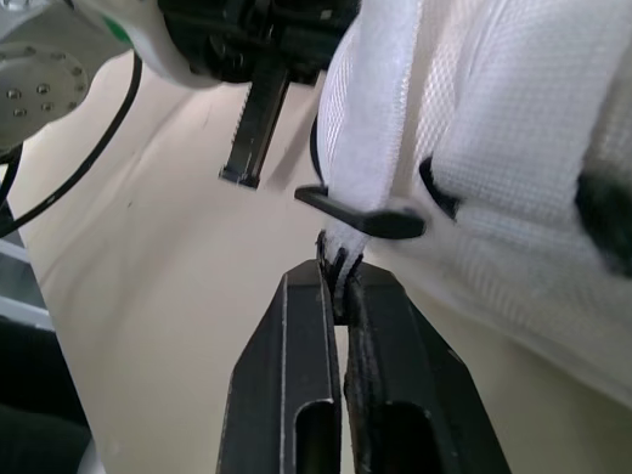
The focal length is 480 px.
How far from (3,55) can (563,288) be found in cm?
21.0

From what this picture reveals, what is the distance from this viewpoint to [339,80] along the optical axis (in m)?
0.102

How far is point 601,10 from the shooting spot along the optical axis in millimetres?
60

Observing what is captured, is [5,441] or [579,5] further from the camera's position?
[5,441]

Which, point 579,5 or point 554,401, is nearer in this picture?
point 579,5

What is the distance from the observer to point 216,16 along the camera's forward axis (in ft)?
0.440

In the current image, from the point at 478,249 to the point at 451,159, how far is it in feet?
0.048

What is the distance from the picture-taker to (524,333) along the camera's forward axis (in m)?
0.093

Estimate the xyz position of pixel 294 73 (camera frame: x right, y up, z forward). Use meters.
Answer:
(-0.008, 0.057, 0.166)

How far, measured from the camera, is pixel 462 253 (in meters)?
0.079

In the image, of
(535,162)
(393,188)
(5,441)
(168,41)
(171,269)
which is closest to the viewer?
(535,162)

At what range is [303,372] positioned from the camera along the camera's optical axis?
65 mm

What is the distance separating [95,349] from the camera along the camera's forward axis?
20.9 centimetres

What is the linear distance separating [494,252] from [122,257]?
198mm

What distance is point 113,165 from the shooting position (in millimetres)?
275

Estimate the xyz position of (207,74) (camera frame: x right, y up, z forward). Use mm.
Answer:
(-38, 56, 162)

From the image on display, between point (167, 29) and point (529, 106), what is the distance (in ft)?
0.398

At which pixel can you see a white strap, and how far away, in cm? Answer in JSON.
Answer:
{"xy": [376, 129], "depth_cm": 8.4}
